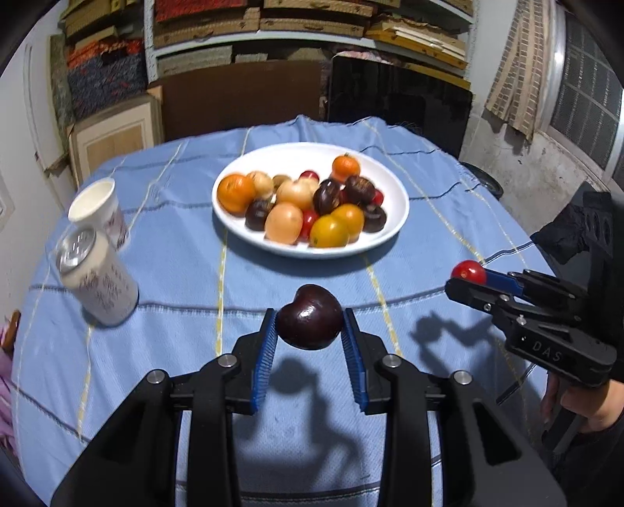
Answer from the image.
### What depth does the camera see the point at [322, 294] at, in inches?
4.5 inches

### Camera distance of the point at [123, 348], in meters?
0.169 meters

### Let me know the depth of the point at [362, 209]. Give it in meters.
0.272 meters

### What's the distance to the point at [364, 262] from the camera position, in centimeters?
26.1 centimeters

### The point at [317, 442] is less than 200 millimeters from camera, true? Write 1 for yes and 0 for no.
1

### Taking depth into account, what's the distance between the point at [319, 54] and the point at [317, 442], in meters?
1.477 meters

